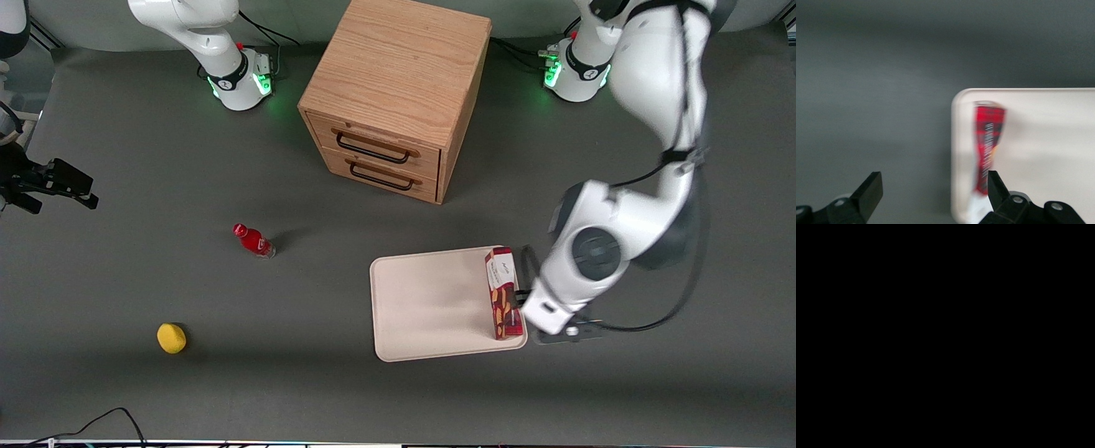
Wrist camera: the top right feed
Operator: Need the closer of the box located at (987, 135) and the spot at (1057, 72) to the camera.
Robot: the box located at (987, 135)
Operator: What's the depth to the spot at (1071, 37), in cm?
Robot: ~31.0cm
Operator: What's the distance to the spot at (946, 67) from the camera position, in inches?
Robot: ~13.1in
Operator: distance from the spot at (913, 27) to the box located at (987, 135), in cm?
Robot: ~23.5cm
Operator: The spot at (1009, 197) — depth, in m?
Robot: ~0.107m
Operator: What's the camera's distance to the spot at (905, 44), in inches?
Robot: ~13.2in
